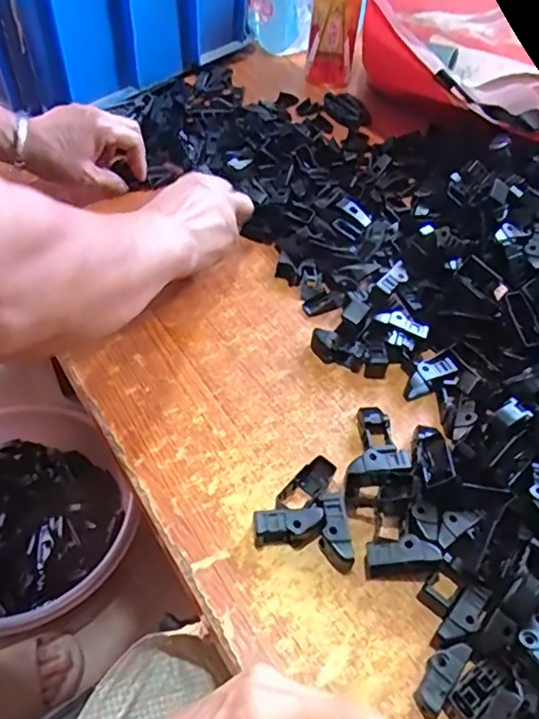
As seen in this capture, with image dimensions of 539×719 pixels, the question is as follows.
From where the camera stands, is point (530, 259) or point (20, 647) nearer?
point (530, 259)

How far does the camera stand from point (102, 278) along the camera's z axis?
31.0 centimetres

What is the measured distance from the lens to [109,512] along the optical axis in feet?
3.21

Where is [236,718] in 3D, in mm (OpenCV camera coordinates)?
(-13, 143, 235)

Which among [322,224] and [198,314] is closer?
[198,314]

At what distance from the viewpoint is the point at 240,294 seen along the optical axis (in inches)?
22.03

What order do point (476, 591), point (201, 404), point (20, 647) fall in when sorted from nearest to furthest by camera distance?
point (476, 591)
point (201, 404)
point (20, 647)

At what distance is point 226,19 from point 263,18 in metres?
0.07

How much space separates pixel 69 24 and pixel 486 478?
59.6cm

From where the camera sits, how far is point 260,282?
572mm

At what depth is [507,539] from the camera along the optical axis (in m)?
0.39

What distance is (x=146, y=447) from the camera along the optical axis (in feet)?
1.48

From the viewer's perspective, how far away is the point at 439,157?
2.193 feet

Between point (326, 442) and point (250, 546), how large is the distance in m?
0.10

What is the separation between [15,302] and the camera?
0.25 meters

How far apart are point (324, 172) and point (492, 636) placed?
0.48 metres

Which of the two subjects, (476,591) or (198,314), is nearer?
(476,591)

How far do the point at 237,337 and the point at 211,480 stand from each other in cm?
14.2

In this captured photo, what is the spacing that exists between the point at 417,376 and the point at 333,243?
6.93 inches

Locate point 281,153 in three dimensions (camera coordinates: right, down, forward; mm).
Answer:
(14, -232, 649)

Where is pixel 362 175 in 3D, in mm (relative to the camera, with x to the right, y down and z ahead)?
(109, -216, 675)

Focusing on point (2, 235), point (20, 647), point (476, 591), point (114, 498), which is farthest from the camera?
point (114, 498)

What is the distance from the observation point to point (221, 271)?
0.57 m
